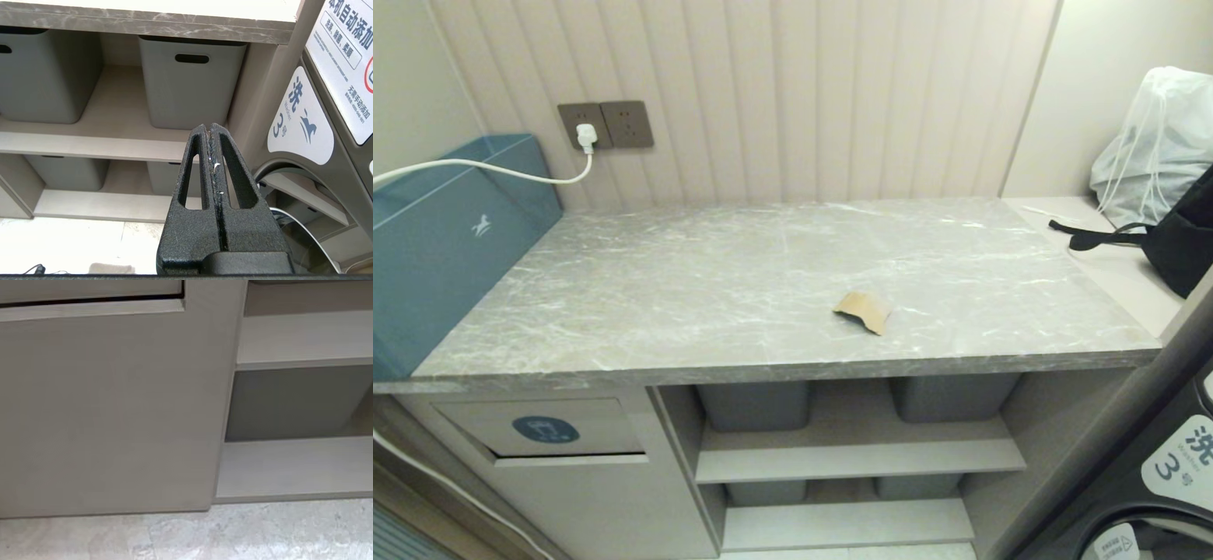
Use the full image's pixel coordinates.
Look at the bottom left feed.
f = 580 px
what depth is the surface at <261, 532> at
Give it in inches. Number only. 40.6
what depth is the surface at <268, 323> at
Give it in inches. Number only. 27.7
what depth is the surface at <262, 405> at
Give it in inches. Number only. 37.6
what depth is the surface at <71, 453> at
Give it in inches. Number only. 31.4
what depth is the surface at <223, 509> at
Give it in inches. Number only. 41.4
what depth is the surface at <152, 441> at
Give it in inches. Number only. 31.2
